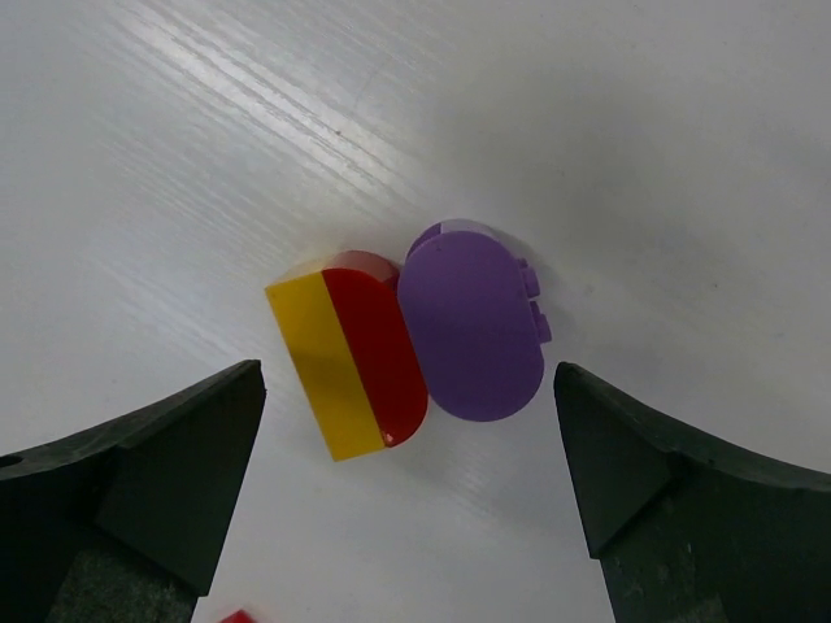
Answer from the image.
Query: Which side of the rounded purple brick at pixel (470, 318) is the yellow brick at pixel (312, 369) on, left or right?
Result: Left
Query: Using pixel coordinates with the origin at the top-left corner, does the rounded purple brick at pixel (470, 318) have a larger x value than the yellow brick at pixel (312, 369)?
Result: Yes
